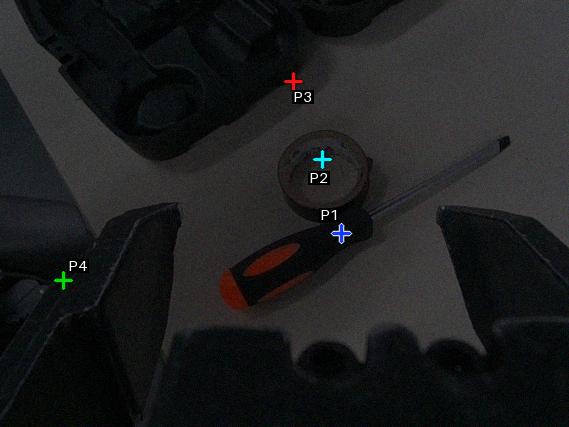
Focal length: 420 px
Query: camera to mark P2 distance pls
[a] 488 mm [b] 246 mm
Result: b
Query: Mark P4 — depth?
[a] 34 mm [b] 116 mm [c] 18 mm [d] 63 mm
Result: d
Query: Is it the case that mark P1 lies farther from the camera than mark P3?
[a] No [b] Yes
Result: a
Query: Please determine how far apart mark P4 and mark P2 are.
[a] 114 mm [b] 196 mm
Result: b
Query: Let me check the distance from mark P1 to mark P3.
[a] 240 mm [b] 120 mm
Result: b
